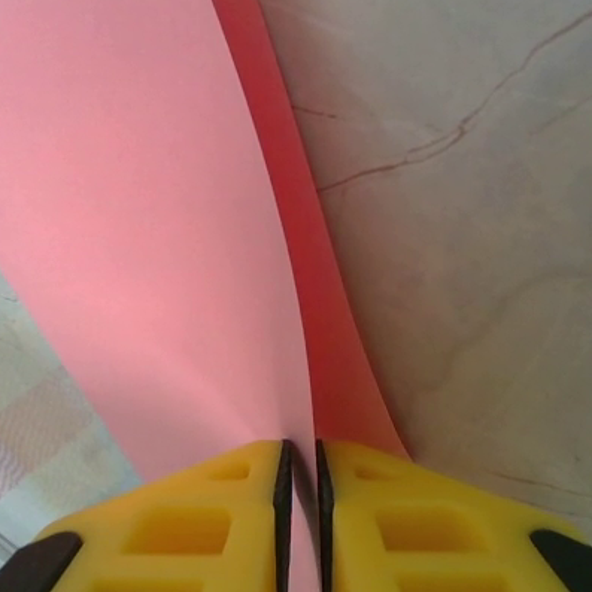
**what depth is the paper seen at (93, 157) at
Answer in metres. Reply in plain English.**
The paper seen at (93, 157) has a depth from the camera of 0.095m.

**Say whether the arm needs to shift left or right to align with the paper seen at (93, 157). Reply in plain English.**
The paper seen at (93, 157) lies to the gripper's left.

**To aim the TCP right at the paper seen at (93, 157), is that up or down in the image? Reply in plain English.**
Seen from the hand camera, aiming at the paper seen at (93, 157) calls for a shift up.

